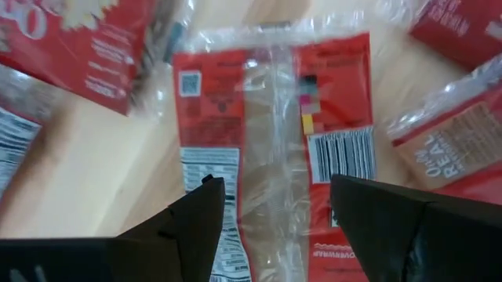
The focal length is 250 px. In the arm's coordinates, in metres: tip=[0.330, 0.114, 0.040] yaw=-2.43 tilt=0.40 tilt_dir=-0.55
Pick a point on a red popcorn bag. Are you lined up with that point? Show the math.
Red popcorn bag: pixel (456, 24)
Spot straight below the gripper: (279, 176)
Offset right in the picture ~ 0.096 m
Offset up in the picture ~ 0.084 m
Picture right, in the arm's axes = (cos(yaw), sin(yaw)) = (cos(-2.43), sin(-2.43)) = (-0.757, -0.653)
Picture up, in the arm's axes = (-sin(yaw), cos(yaw)) = (0.653, -0.757)
Move = offset right * picture right + offset up * picture up = 0.096 * (-0.757, -0.653) + 0.084 * (0.653, -0.757) = (-0.018, -0.126) m
Target = tip + move = (0.330, 0.114) + (-0.018, -0.126) = (0.312, -0.012) m
Length of the move = sqrt((-0.018)**2 + (-0.126)**2) = 0.127 m
Lined up (within 0.02 m)? 0.127 >= 0.02, so no
